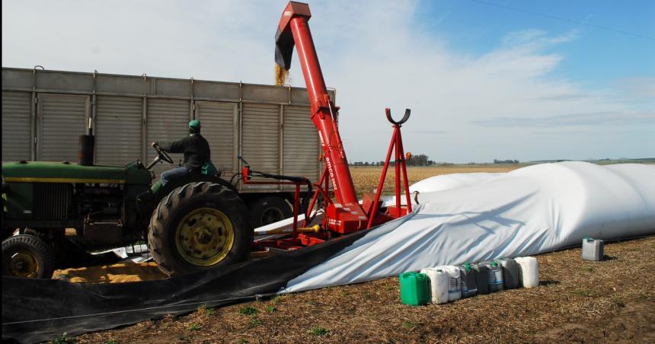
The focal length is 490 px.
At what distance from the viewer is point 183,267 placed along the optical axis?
5223mm

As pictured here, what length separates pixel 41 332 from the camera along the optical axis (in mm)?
3965

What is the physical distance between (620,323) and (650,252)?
4079 mm

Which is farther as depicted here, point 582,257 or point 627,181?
point 627,181

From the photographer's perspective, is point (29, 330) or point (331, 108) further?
point (331, 108)

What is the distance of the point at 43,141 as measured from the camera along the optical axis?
9125 mm

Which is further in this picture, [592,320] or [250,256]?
[250,256]

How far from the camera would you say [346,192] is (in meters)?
7.02

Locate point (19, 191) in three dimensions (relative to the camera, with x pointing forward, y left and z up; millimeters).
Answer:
(5422, 3423, -216)

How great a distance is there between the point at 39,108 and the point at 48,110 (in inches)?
5.5

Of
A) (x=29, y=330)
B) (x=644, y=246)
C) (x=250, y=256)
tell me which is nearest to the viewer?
(x=29, y=330)

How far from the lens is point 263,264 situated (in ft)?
16.9

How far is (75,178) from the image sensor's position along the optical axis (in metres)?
5.61

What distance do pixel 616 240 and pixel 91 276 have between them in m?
8.46

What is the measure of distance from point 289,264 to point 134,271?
6.81 ft

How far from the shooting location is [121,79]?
9477 mm

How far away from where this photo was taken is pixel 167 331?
13.8 ft

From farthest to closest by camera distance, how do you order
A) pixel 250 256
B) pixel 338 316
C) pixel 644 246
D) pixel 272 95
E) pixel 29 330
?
1. pixel 272 95
2. pixel 644 246
3. pixel 250 256
4. pixel 338 316
5. pixel 29 330

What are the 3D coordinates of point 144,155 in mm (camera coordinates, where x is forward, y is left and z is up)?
(9641, 3619, 324)

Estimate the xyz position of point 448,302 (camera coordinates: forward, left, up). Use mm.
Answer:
(5121, -1267, -1371)

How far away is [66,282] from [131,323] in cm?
65

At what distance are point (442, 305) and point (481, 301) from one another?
47 cm

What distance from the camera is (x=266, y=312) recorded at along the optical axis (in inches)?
185
